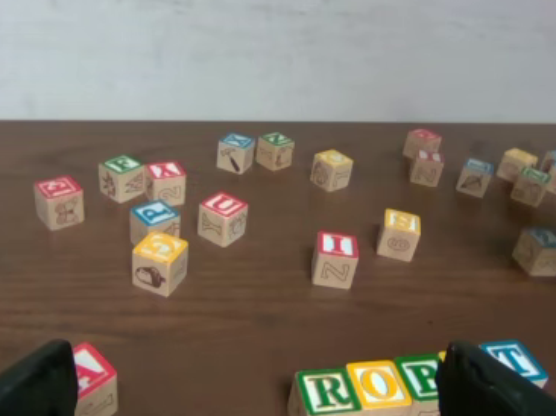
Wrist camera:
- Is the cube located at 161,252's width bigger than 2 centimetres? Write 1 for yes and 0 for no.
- 1
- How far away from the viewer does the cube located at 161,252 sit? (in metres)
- 0.343 metres
